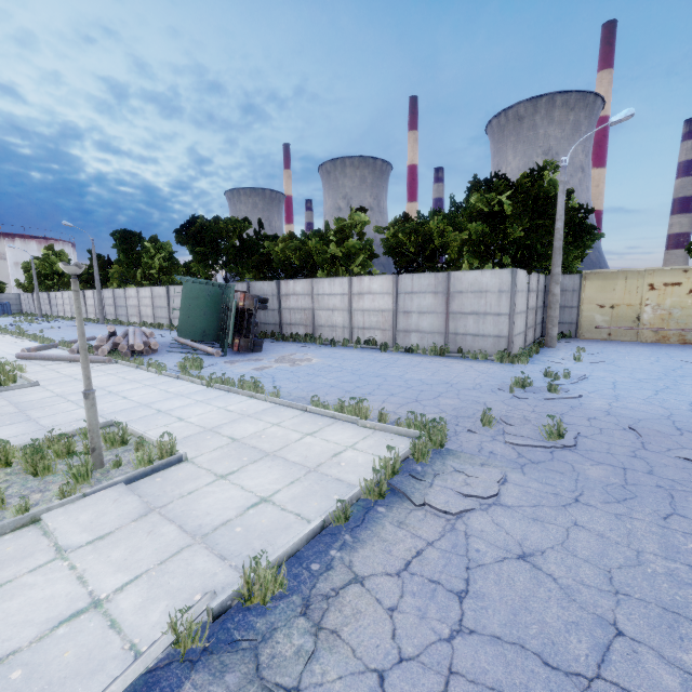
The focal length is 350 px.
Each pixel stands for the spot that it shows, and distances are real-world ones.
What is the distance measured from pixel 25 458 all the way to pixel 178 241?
28.2 m

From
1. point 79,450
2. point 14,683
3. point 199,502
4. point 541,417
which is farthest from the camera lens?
point 541,417

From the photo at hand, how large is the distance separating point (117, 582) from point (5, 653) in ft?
2.68

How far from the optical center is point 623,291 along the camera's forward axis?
18859mm

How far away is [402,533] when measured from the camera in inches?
161

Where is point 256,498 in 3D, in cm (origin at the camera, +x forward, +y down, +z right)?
(483, 213, -124)

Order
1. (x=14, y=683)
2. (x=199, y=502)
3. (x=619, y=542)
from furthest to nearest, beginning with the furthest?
1. (x=199, y=502)
2. (x=619, y=542)
3. (x=14, y=683)

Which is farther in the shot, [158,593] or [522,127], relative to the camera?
[522,127]

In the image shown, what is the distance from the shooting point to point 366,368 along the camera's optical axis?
13.2 m

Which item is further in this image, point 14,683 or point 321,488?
point 321,488

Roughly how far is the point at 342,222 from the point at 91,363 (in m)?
14.8

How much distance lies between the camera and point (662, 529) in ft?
13.4

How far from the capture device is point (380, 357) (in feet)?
50.5

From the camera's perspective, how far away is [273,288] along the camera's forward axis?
22.6 metres

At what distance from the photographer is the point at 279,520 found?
436 cm

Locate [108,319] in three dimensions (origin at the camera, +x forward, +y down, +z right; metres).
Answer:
(38.69, -2.96, -26.54)

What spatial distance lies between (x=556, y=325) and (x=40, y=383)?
70.3 feet

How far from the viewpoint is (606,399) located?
29.5 ft

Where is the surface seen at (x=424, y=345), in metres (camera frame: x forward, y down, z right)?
(16.95, -0.03, 3.84)

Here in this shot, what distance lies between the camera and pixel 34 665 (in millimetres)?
2680

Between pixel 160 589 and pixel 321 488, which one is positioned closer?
pixel 160 589

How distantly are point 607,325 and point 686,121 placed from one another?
9238 cm

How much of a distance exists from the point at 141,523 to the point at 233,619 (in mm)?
2076
